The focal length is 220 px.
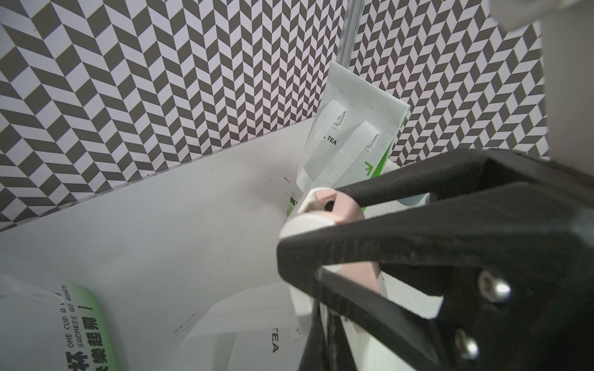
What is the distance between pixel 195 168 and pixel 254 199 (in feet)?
0.489

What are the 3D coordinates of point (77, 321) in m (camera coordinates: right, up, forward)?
(-0.236, -0.139, 0.249)

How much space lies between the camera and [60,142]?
36.7 cm

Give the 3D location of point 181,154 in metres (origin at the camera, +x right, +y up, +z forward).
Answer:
(-0.250, 0.061, 0.504)

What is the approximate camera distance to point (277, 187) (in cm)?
49.3

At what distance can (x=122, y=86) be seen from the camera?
37.9 cm

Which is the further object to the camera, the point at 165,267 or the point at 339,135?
the point at 165,267

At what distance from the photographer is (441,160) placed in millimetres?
91

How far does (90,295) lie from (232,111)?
1.292 ft

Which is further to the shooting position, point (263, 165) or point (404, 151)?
point (404, 151)

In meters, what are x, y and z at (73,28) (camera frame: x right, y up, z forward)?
(-0.279, 0.183, 0.317)

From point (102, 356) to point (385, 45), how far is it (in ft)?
2.537

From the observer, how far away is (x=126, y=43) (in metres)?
0.356

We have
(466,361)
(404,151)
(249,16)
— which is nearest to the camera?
(466,361)

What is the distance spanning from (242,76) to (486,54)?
1.707 ft

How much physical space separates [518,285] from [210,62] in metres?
0.513

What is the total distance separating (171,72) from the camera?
16.24 inches

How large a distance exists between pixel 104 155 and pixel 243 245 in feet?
0.915

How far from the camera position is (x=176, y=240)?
0.381 metres

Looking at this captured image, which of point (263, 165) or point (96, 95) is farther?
point (263, 165)

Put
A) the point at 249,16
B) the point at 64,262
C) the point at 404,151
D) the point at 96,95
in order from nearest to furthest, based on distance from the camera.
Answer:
1. the point at 64,262
2. the point at 96,95
3. the point at 249,16
4. the point at 404,151

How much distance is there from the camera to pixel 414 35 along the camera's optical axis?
1.736ft

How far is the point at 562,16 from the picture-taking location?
0.185ft
